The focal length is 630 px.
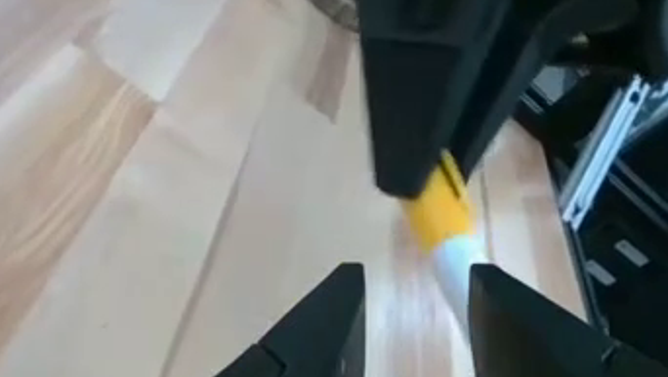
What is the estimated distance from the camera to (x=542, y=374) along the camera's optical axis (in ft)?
0.24

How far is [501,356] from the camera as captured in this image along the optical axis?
3.45 inches

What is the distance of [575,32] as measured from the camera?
0.17 meters

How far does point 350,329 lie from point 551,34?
118 millimetres

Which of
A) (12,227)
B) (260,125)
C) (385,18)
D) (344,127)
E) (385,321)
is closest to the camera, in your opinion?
(385,18)

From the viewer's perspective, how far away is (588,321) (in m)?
0.44

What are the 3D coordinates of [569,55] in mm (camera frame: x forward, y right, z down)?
(196, 75, -42)

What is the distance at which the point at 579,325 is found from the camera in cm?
8.0

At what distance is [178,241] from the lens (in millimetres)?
237

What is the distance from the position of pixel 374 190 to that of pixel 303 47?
108 millimetres

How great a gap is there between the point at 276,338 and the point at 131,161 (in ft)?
0.61

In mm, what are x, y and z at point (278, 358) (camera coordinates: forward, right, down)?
(71, -6, 19)

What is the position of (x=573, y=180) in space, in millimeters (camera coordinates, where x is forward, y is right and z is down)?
(543, 209, -7)

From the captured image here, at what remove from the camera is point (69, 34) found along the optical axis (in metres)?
0.27

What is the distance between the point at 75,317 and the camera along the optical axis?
0.633ft

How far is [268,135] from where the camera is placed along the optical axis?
12.42 inches

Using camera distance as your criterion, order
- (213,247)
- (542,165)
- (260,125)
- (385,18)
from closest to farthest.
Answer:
(385,18)
(213,247)
(260,125)
(542,165)

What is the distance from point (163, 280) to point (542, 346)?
0.17 m

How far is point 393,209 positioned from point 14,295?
0.690 ft

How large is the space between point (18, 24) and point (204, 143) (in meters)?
0.09

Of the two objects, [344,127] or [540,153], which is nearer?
[344,127]

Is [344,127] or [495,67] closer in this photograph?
[495,67]
